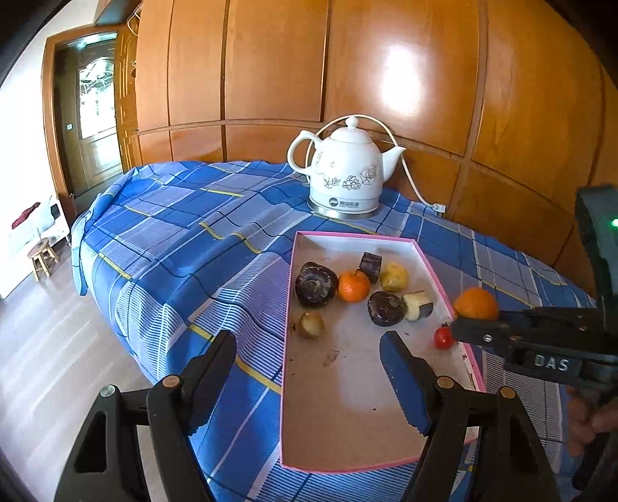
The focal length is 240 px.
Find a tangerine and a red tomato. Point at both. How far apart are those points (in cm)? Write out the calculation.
Tangerine: pixel (355, 285), depth ≈ 26.2 cm
Red tomato: pixel (443, 337), depth ≈ 22.0 cm
Gap in the image plane ≈ 11.0 cm
Depth gap = 26.2 - 22.0 = 4.2 cm
Total distance = √(gap in the image plane² + depth gap²) = √(11.0² + 4.2²) = 11.8 cm
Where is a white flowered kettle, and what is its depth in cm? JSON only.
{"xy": [348, 170], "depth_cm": 39.7}
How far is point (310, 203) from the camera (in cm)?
49.1
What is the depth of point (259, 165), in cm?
70.3
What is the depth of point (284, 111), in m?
0.58
